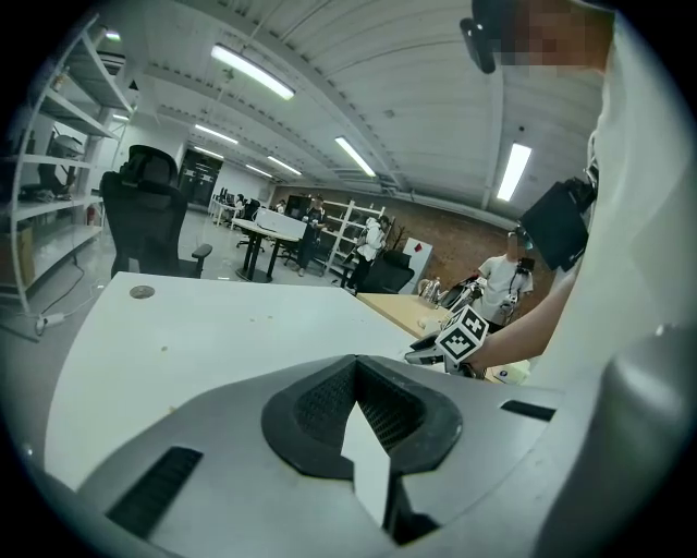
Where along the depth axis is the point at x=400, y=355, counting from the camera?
Looks like 0.407 meters.
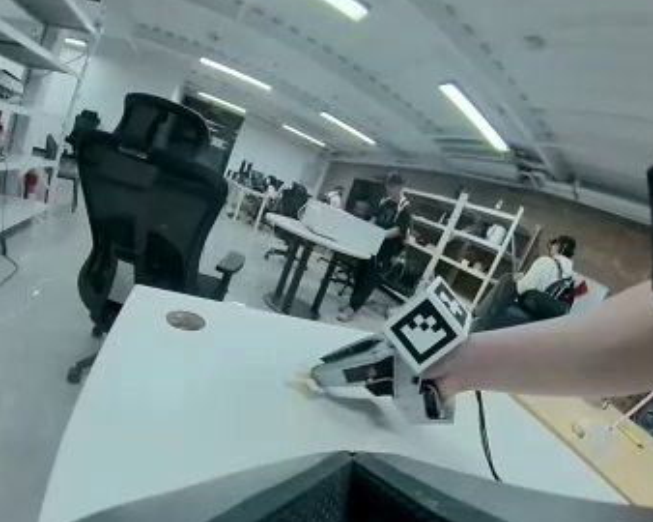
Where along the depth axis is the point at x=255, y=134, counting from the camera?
Looks like 6.211 meters.
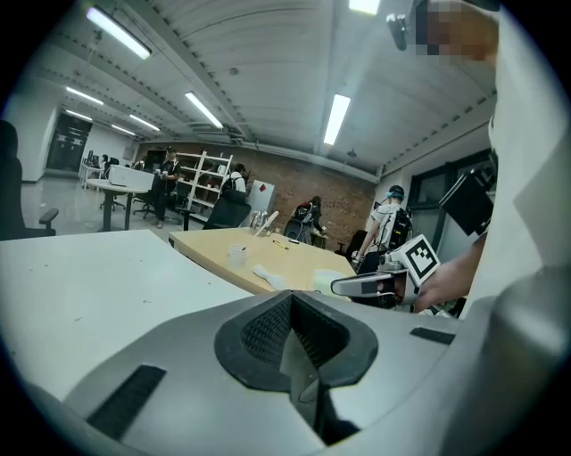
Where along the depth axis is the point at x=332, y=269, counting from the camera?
Looks like 0.829 meters.
